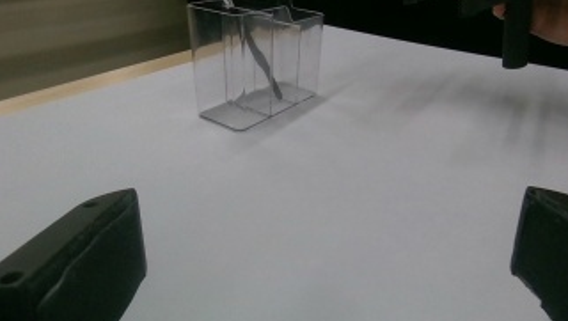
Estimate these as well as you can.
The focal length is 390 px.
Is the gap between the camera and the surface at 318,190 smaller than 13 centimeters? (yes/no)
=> no
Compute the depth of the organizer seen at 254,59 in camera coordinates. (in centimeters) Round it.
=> approximately 33 centimeters
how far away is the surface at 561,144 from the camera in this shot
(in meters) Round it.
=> approximately 0.35 meters
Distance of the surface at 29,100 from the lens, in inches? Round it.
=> approximately 17 inches
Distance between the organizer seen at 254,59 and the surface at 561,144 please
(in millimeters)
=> approximately 290 millimeters
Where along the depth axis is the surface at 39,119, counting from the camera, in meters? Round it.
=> approximately 0.36 meters
